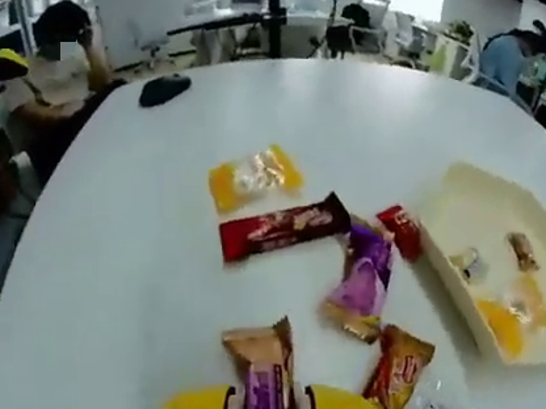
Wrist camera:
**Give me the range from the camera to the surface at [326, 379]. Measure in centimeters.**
13.1 centimeters

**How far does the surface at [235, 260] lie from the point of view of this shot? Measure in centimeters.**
18.5 centimeters

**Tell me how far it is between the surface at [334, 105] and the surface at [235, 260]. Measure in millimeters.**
291 millimeters

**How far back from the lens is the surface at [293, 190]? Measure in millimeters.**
236 millimeters

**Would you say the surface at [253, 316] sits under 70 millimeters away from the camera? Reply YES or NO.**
NO

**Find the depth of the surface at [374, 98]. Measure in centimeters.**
41.3 centimeters

